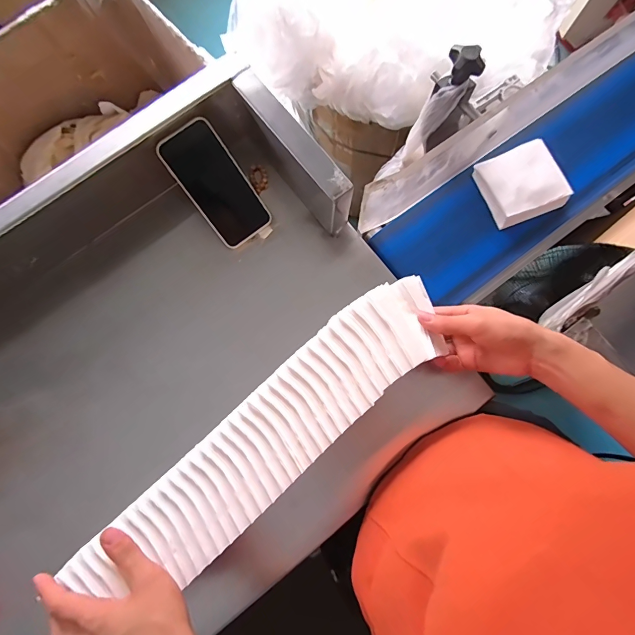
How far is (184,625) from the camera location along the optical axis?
13.44 inches

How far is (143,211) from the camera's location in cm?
50.5

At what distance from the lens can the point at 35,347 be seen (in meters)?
0.516

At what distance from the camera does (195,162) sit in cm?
48.6

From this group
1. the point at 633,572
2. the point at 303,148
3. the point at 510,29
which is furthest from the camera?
the point at 510,29

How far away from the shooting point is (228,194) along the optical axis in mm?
514

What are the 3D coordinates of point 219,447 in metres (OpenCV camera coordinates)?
(-0.101, 0.134, 0.395)

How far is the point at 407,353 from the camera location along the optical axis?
412 millimetres

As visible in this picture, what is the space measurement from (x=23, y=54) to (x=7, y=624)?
3.109 ft

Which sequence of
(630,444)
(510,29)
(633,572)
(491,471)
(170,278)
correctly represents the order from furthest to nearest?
1. (510,29)
2. (170,278)
3. (630,444)
4. (491,471)
5. (633,572)

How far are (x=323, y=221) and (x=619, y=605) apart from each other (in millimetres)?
465

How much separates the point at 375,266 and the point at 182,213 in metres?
0.265

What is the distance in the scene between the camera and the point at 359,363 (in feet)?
1.348

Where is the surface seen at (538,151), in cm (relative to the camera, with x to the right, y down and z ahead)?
(30.3, -22.8, 52.7)

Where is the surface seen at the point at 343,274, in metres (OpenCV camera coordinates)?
(0.036, -0.059, 0.528)

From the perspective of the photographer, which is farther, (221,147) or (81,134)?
(81,134)

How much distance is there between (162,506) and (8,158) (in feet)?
2.834

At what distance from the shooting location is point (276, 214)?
539mm

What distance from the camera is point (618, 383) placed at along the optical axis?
36.5 cm

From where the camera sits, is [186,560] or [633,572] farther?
[186,560]

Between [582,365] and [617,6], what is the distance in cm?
187.5

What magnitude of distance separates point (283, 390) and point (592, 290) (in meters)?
0.370

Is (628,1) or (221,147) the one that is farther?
(628,1)
